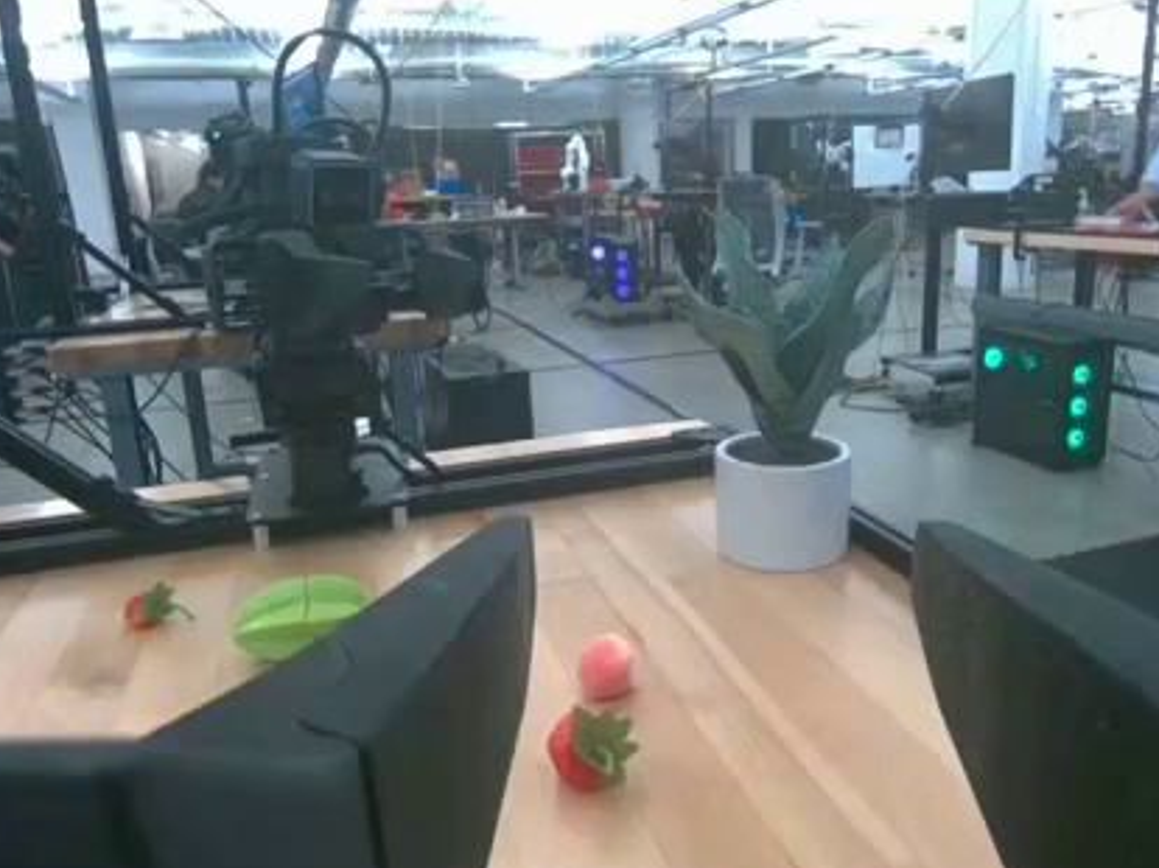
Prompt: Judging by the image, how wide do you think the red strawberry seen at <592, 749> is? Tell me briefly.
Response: Maybe 0.034m.

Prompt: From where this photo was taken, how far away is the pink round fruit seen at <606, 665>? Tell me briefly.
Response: Maybe 0.476m.

